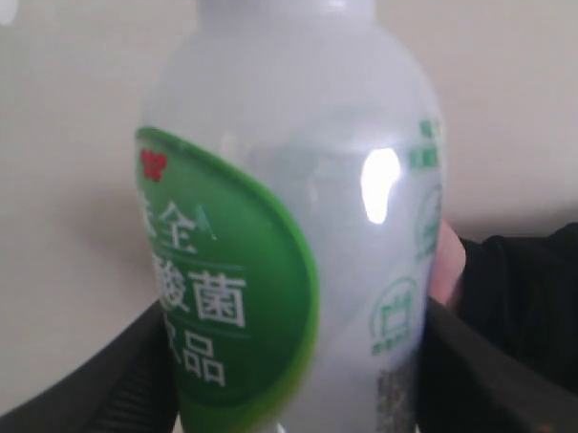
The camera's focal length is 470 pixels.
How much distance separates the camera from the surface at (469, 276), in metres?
0.242 m.
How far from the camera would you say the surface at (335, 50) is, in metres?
The depth is 0.075 m.
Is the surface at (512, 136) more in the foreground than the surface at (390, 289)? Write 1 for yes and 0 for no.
0
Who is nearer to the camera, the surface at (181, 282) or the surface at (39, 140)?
The surface at (181, 282) is nearer.
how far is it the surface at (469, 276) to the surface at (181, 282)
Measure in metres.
My estimate is 0.197 m.
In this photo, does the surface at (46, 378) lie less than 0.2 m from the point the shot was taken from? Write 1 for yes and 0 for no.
0
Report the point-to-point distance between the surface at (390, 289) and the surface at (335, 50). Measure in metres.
I'd say 0.041 m.
